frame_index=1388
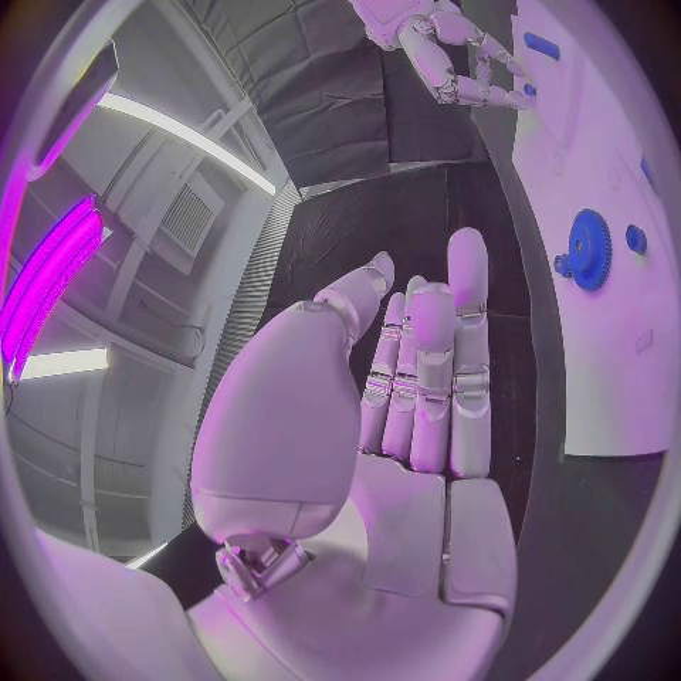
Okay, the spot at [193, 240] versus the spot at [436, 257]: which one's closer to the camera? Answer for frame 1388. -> The spot at [436, 257]
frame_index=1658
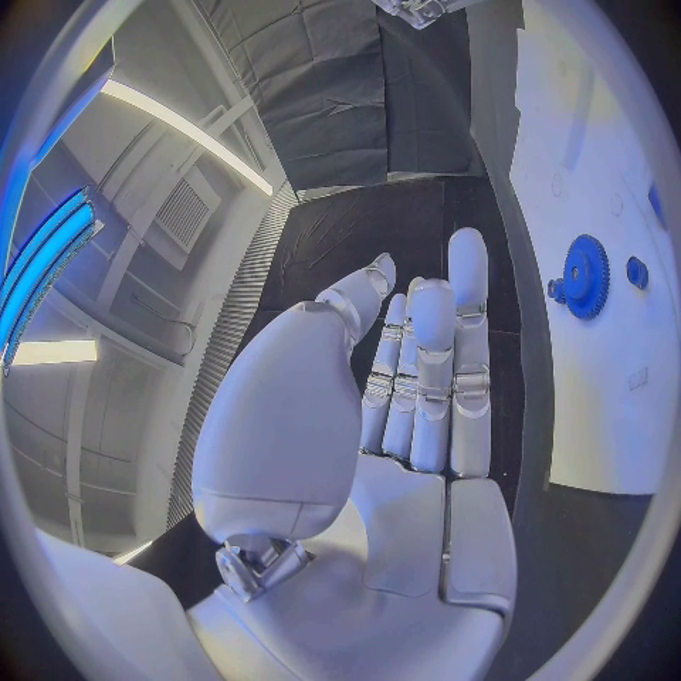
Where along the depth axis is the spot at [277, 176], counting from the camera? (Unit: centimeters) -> 198.4 cm
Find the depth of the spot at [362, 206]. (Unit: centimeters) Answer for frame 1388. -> 111.2 cm
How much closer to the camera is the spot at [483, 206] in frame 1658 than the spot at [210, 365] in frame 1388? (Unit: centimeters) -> 72.0 cm
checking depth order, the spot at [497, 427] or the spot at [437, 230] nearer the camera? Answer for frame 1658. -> The spot at [497, 427]
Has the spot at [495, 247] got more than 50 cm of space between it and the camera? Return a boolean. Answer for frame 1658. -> True
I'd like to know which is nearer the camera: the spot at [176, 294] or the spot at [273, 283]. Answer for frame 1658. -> The spot at [273, 283]
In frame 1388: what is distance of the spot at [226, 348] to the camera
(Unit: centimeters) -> 148.9 cm
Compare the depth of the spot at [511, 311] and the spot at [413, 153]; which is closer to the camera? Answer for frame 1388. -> The spot at [511, 311]
